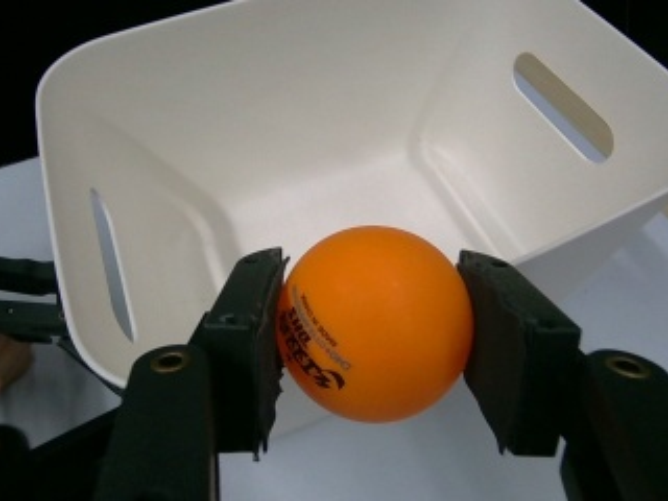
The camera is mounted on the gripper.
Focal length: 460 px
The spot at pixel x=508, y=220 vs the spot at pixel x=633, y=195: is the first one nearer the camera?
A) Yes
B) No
B
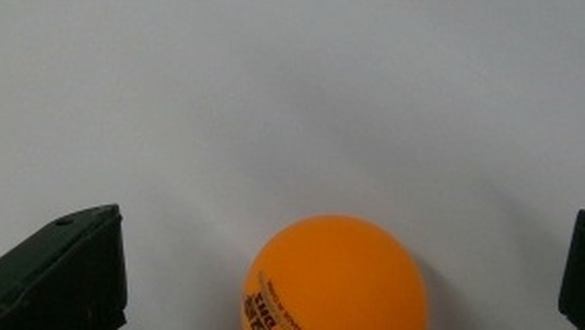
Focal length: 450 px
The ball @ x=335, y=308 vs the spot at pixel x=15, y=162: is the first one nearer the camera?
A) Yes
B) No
A
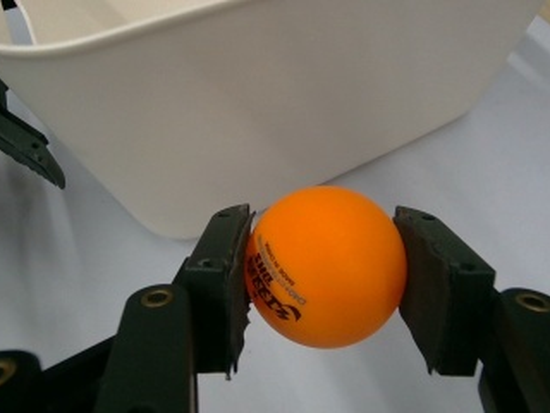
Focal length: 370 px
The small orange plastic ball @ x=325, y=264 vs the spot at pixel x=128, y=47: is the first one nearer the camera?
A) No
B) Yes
B
